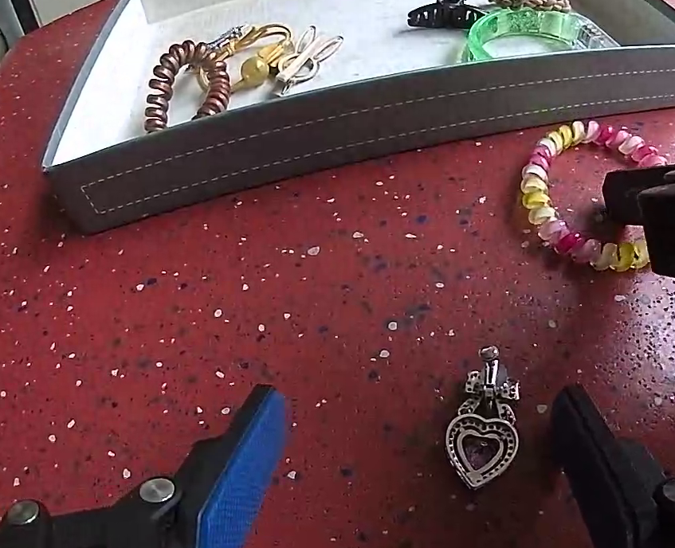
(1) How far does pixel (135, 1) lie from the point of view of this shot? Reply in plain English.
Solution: Pixel (135, 1) has a depth from the camera of 277 mm.
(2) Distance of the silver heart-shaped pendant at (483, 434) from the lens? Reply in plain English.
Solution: The distance from the camera to the silver heart-shaped pendant at (483, 434) is 114 mm.
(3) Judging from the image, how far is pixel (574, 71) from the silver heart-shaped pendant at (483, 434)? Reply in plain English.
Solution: In the real scene, pixel (574, 71) and the silver heart-shaped pendant at (483, 434) are separated by 138 mm, point to point.
